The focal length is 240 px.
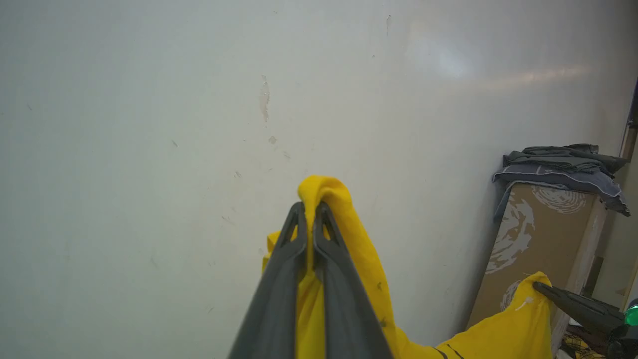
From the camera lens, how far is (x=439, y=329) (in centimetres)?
96.6

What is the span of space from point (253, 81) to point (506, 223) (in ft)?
3.94

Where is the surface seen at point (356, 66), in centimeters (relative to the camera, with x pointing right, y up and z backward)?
(9.6, 31.6, -60.9)

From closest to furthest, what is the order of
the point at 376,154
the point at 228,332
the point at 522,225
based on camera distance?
1. the point at 228,332
2. the point at 376,154
3. the point at 522,225

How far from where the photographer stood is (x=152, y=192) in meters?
0.43

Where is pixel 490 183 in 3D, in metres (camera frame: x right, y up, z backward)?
(0.737, 0.033, -1.023)

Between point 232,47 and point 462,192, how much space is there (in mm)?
900

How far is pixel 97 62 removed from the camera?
0.37 metres

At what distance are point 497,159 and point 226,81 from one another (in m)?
1.11

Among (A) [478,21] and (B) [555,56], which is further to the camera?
(B) [555,56]

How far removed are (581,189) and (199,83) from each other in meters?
1.33

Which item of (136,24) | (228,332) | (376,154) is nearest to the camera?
(136,24)

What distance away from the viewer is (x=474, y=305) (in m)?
1.05

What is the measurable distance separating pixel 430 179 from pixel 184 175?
0.73 metres

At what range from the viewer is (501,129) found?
1019 millimetres

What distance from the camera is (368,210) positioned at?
2.259ft

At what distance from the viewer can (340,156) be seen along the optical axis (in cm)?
62.1

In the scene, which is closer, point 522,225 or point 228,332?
point 228,332

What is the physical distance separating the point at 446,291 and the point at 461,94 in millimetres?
747

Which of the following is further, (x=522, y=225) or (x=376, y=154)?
(x=522, y=225)

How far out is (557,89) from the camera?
4.049 feet

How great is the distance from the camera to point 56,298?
0.38 metres

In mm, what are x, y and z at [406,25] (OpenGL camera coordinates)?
(251, 472, -675)
